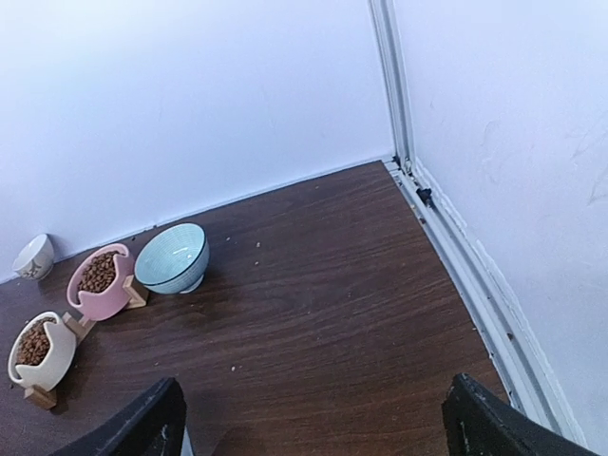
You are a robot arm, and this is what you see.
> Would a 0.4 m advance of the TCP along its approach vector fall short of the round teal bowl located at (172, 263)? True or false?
false
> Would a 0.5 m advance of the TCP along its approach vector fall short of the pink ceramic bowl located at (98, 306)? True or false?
false
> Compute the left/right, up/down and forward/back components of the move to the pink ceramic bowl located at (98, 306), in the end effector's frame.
0.294 m to the left, 0.164 m down, 0.232 m forward
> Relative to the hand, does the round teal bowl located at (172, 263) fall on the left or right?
left
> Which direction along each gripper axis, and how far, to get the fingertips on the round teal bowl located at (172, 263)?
0.196 m to the left, 0.133 m down, 0.306 m forward
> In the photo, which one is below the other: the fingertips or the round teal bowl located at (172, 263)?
the fingertips
